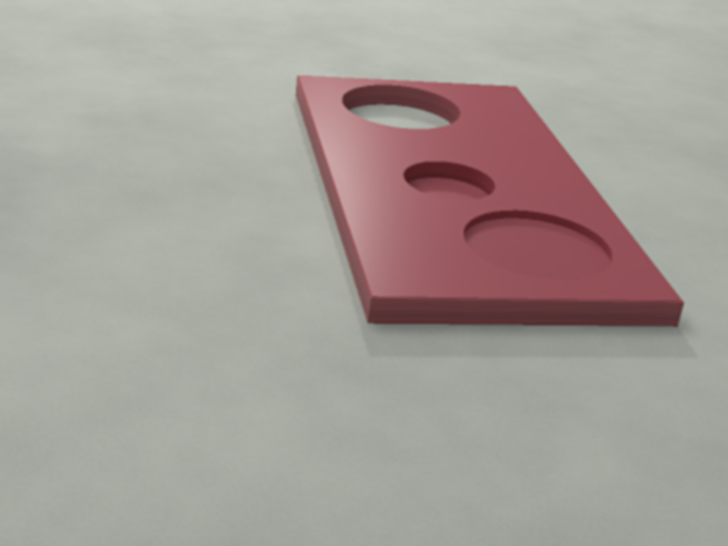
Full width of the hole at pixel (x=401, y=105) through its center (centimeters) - 5 centimetres
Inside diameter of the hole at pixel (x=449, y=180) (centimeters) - 3 centimetres
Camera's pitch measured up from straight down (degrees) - 62 degrees
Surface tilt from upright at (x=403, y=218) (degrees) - 90 degrees
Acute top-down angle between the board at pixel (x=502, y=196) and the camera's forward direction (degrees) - 13 degrees
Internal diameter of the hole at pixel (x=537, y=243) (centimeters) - 5 centimetres
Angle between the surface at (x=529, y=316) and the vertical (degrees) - 0 degrees
